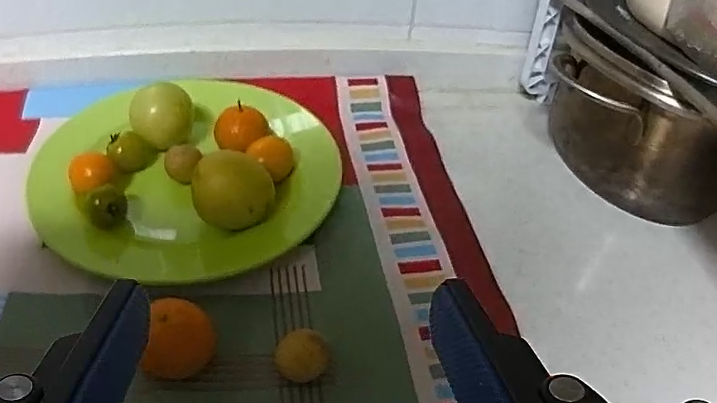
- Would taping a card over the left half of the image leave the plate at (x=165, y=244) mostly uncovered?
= no
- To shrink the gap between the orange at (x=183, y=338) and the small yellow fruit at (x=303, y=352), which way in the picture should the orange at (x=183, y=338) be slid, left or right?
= right
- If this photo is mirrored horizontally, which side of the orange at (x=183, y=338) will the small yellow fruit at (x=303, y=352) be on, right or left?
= left
